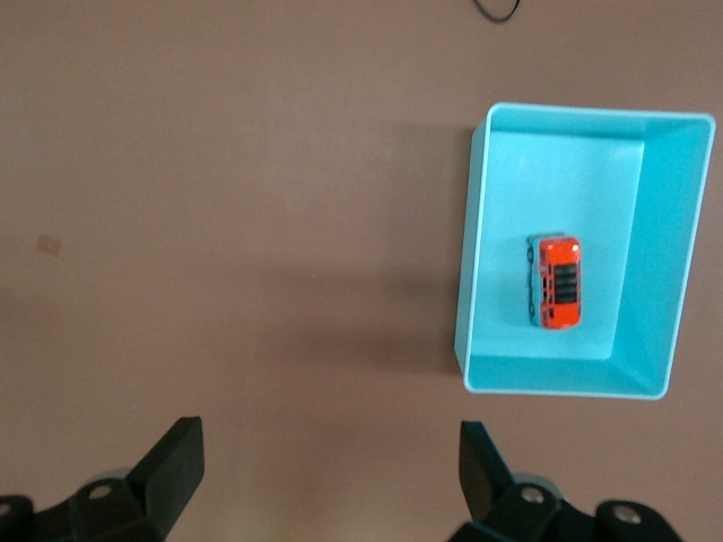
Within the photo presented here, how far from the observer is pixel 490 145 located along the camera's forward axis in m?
0.554

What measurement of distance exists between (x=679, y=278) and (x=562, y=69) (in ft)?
0.940

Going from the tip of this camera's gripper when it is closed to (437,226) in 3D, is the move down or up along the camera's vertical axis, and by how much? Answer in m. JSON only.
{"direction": "up", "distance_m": 0.120}

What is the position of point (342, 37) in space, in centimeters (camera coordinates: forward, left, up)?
(53.4, 2.6, 28.9)

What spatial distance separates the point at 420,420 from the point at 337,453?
129 millimetres

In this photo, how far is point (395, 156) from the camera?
558 millimetres

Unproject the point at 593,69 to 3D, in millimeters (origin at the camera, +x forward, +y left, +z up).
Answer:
(541, -287, 255)

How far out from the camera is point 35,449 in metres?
0.622

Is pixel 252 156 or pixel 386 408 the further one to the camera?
pixel 386 408

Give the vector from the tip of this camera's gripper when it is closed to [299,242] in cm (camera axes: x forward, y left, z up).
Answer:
(41.1, 7.4, 10.0)

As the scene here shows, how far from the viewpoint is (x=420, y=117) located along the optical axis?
0.550 metres

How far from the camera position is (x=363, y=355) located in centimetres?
60.0

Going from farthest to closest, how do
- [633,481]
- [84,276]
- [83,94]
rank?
[633,481] → [84,276] → [83,94]

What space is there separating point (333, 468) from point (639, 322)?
17.88 inches

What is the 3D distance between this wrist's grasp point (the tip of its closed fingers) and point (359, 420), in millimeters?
475

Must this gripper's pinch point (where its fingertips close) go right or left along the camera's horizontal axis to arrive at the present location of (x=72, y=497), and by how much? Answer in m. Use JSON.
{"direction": "left", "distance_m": 0.058}

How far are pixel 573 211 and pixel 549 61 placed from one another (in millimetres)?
191

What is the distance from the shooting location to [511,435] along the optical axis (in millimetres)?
619

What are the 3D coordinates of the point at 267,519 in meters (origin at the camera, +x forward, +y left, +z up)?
(0.641, 0.144, -0.366)

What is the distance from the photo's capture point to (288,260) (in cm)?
57.9

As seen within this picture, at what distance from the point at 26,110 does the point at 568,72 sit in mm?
684

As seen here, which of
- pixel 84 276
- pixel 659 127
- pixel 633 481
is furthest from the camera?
pixel 633 481

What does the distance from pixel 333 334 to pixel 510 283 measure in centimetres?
24.7

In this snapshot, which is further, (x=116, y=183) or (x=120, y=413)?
(x=120, y=413)

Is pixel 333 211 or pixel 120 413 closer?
pixel 333 211

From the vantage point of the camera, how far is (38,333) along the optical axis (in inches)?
23.37

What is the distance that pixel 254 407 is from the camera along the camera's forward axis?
0.612 metres
